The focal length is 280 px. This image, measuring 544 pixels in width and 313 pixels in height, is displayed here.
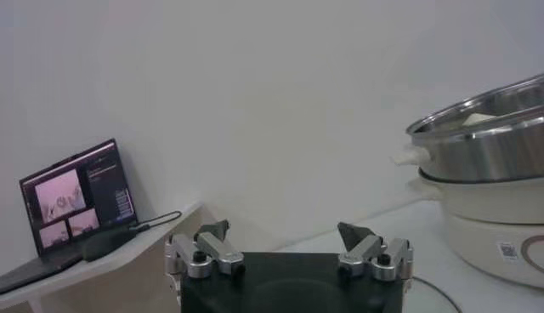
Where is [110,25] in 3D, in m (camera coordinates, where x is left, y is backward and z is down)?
(0.471, -0.798, -0.382)

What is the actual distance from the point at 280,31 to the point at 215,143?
34.3 centimetres

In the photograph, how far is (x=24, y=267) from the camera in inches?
29.62

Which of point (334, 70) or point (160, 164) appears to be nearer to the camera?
point (334, 70)

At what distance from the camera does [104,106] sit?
829 millimetres

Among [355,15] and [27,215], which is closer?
[355,15]

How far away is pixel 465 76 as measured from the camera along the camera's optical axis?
0.662 m

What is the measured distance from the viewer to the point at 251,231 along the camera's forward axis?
79.4 centimetres

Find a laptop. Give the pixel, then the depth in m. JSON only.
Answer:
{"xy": [72, 199], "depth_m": 0.851}

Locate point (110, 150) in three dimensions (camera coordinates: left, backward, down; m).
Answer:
(0.481, -0.818, -0.023)

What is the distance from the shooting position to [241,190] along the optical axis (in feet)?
2.576

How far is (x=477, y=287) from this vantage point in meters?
0.383

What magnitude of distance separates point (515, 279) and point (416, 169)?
38.4 centimetres

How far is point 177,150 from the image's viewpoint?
2.639 feet

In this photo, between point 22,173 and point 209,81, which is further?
point 22,173

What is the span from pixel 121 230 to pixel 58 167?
401 millimetres

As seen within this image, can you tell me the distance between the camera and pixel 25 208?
920 millimetres

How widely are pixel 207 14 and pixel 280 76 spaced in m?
0.261
